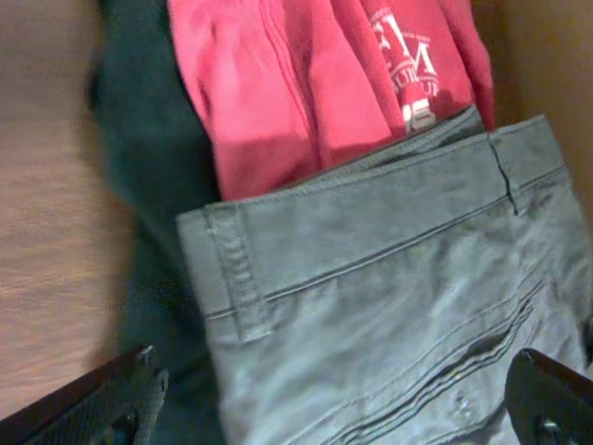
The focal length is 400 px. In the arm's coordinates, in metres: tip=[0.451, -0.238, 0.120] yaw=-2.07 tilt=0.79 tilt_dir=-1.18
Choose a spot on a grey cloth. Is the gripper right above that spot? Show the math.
Grey cloth: at (382, 276)
Going straight down, the gripper lands at: (254, 341)
Offset right in the image ≈ 0.051 m
Offset up in the image ≈ 0.023 m
Image right, in the arm's axes = (cos(yaw), sin(yaw)) = (cos(-2.07), sin(-2.07)) = (-0.479, -0.878)
Image up, in the arm's axes = (-sin(yaw), cos(yaw)) = (0.878, -0.479)
Move = offset right × image right + offset up × image up = 0.051 × (-0.479, -0.878) + 0.023 × (0.878, -0.479) = (-0.004, -0.056) m
Goal = tip + move = (0.451, -0.238) + (-0.004, -0.056) = (0.447, -0.294) m
Length of the move = √((-0.004)² + (-0.056)²) = 0.056 m
Lined up (within 0.02 m)? 0.056 ≥ 0.02, so no
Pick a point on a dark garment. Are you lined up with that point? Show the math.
Dark garment: at (155, 137)
Going straight down, the gripper lands at: (254, 341)
Offset right in the image ≈ -0.031 m
Offset up in the image ≈ 0.081 m
Image right, in the arm's axes = (cos(yaw), sin(yaw)) = (cos(-2.07), sin(-2.07)) = (-0.479, -0.878)
Image up, in the arm's axes = (-sin(yaw), cos(yaw)) = (0.878, -0.479)
Move = offset right × image right + offset up × image up = -0.031 × (-0.479, -0.878) + 0.081 × (0.878, -0.479) = (0.086, -0.012) m
Goal = tip + move = (0.451, -0.238) + (0.086, -0.012) = (0.537, -0.250) m
Length of the move = √(0.086² + (-0.012)²) = 0.087 m
Lined up (within 0.02 m)? 0.087 ≥ 0.02, so no
